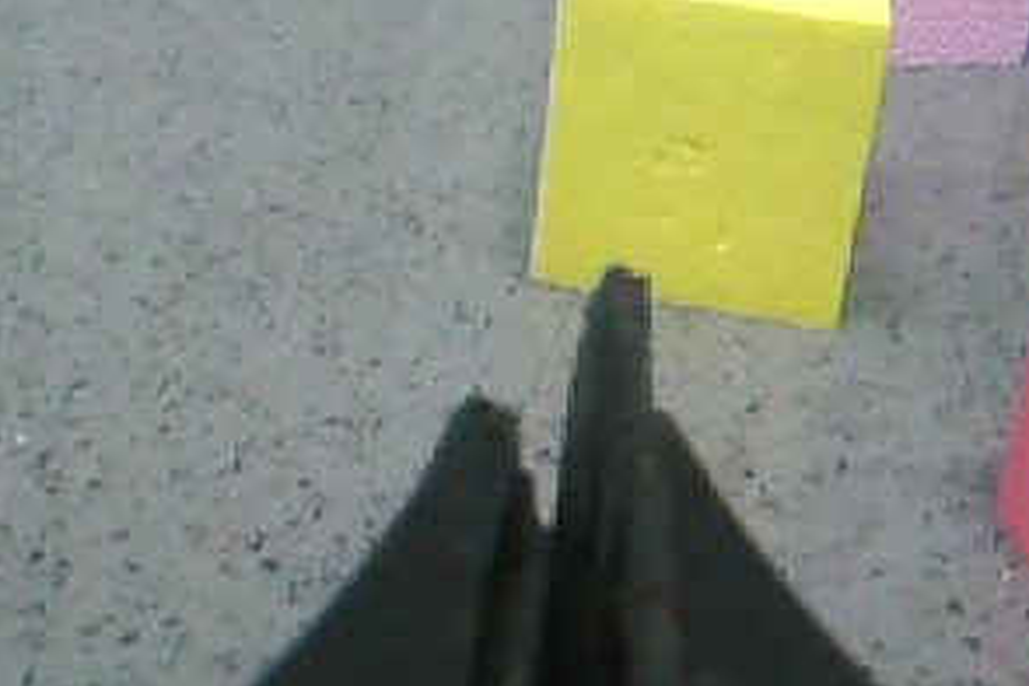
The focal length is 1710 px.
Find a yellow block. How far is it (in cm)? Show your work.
Location: (722, 33)
Edges: (550, 85), (873, 131)
Size in pixels = √((873 − 550)² + (131 − 85)²) = 326 px
Real size ≈ 5.9 cm
Depth = focal length × real size ÷ size in pixels = 1710 × 5.9 ÷ 326 = 30.9 cm
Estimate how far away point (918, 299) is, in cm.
34.1
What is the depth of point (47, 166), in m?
0.357
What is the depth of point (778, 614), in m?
0.092
